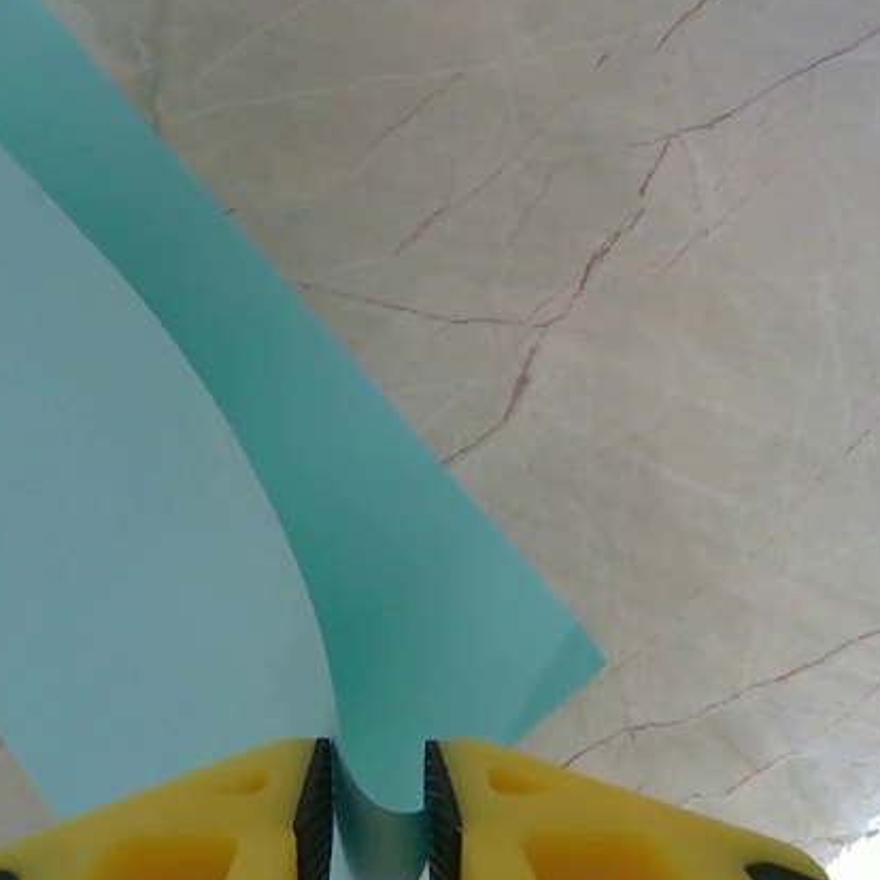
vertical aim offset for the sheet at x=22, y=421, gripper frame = Up by 12mm
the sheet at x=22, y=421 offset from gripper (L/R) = Left by 65mm
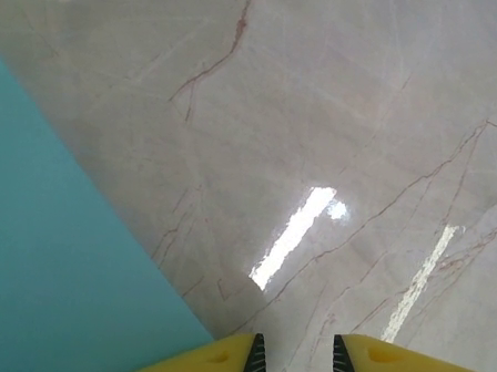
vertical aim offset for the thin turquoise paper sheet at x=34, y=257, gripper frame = Up by 32mm
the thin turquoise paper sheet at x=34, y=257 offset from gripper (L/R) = Left by 43mm
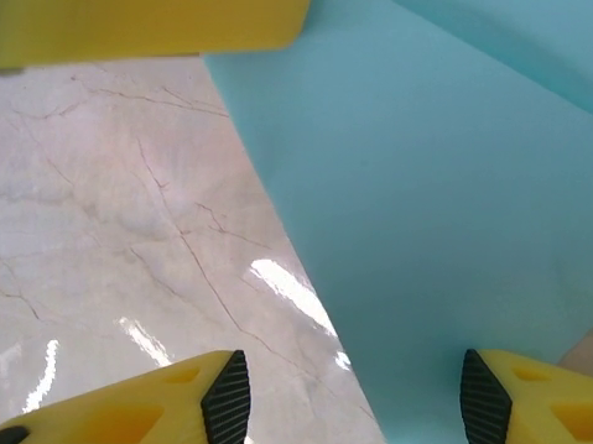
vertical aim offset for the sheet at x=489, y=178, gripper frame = Up by 34mm
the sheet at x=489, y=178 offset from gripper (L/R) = Right by 26mm
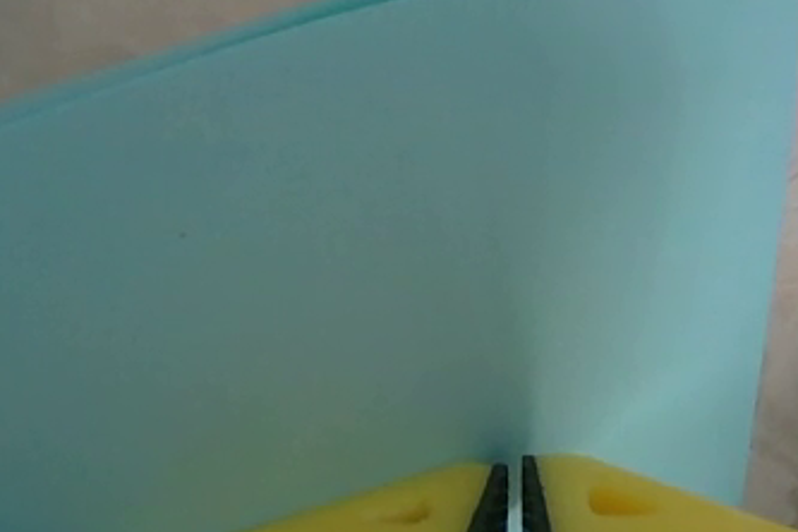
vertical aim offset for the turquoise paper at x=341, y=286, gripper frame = Up by 33mm
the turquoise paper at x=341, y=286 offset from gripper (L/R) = Left by 12mm
